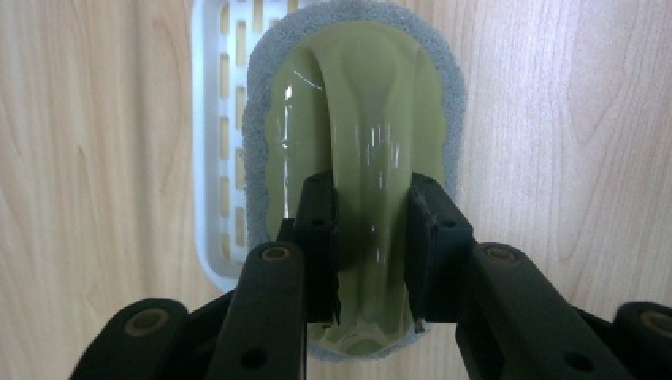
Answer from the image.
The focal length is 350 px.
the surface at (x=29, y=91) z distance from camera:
21.2 centimetres.
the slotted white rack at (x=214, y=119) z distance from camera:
18.1 centimetres.
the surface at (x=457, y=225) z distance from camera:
7.6 centimetres.
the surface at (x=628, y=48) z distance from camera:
15.3 centimetres.
